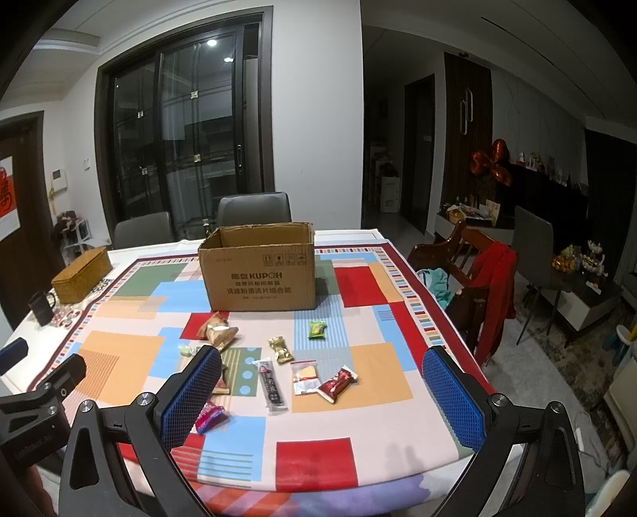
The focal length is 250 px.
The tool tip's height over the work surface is 22.9 cm.
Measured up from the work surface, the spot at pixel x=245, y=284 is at 7.3 cm.
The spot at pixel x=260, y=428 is 0.0 cm above the work surface.
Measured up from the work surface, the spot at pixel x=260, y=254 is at 13.7 cm.
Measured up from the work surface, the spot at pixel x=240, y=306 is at 1.7 cm.
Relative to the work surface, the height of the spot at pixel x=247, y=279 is 8.5 cm.
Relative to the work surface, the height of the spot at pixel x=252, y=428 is 0.0 cm.
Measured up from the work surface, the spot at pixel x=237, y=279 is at 8.5 cm.
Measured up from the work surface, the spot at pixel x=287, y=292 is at 5.2 cm.
